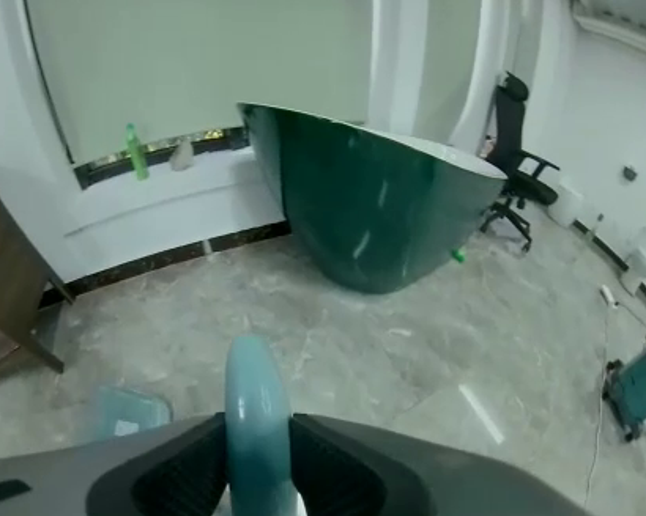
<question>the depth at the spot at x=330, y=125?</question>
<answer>47.8 centimetres</answer>
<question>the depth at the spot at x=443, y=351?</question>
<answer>87.2 centimetres</answer>
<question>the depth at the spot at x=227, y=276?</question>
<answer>103.4 centimetres</answer>
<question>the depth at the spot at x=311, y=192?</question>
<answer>67.5 centimetres</answer>
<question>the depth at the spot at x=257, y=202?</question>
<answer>114.5 centimetres</answer>
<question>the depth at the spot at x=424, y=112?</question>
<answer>161.8 centimetres</answer>
